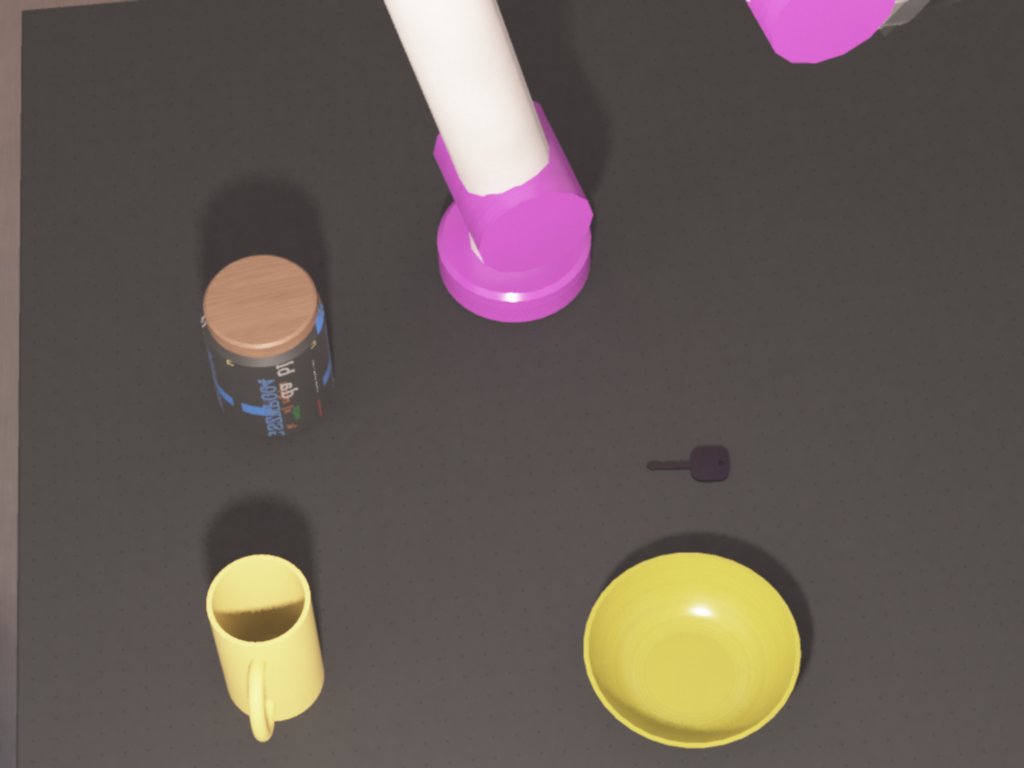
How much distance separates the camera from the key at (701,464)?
Estimated at 1.76 m.
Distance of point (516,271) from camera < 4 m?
yes
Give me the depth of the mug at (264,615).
The depth is 1.67 m.
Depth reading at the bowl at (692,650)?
Close to 1.68 m.
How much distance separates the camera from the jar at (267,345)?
Somewhere near 1.69 m.
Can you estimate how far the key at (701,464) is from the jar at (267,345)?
My estimate is 0.32 m.
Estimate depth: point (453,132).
It's roughly 1.67 m from the lens.
